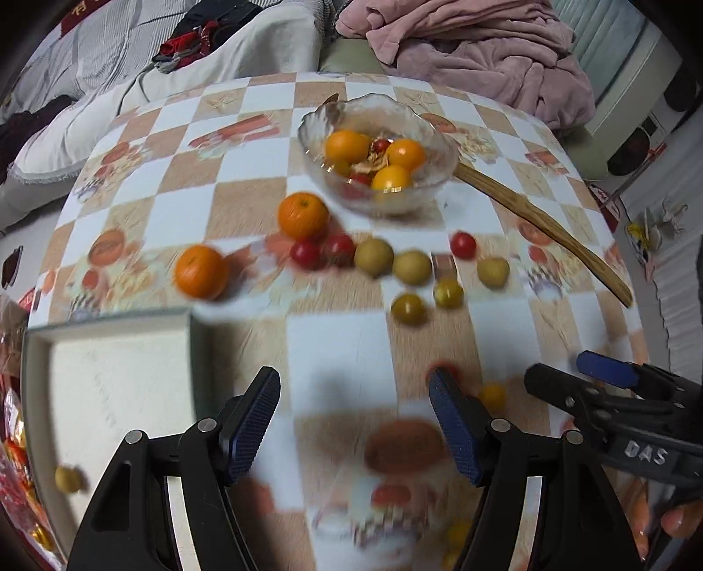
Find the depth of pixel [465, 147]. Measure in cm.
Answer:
26.6 cm.
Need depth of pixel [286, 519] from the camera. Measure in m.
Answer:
0.125 m.
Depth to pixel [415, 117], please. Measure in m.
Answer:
0.204 m.
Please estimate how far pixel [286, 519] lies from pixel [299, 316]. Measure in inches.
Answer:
5.4 in.
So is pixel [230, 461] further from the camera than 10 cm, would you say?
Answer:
No.
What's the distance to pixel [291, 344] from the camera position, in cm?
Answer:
16.7 cm.
